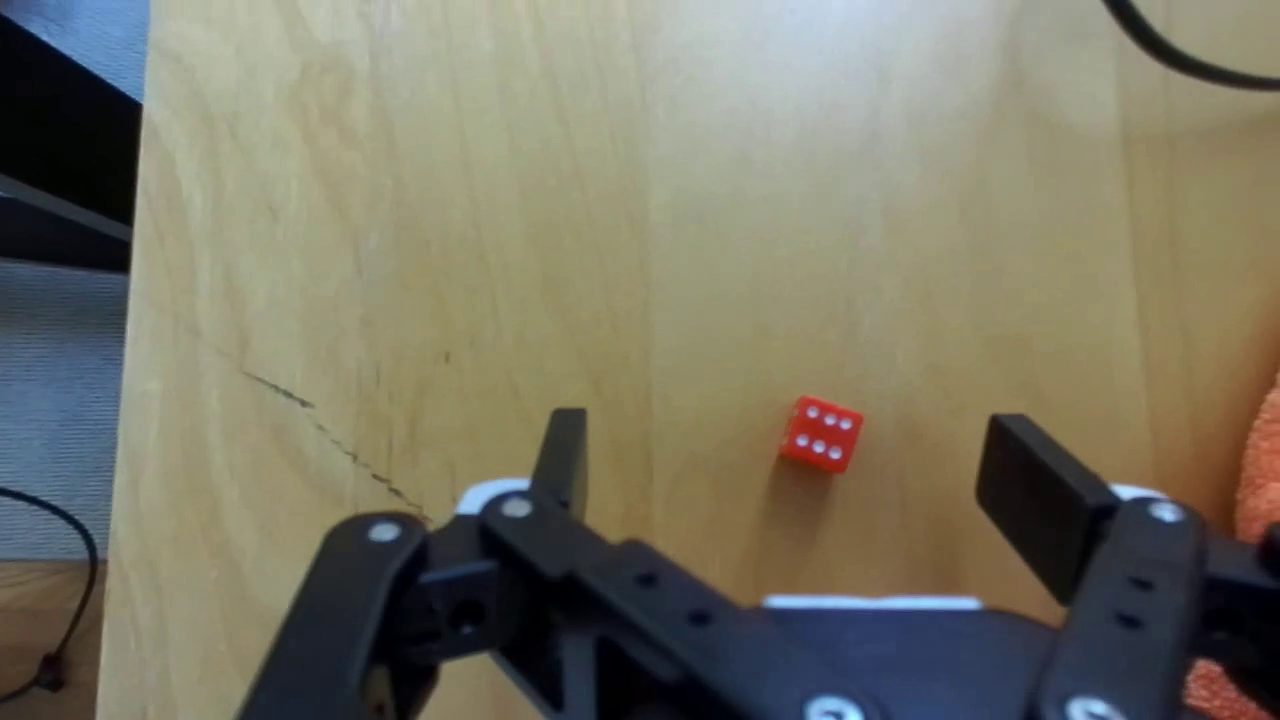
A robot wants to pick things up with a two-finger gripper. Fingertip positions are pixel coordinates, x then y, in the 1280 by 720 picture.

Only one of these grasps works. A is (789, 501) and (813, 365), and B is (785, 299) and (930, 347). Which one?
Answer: A

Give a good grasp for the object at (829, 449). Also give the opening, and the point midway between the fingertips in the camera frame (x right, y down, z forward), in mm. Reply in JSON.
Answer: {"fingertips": [[744, 408], [889, 463]], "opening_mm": 38, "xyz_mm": [43, 18, 183]}

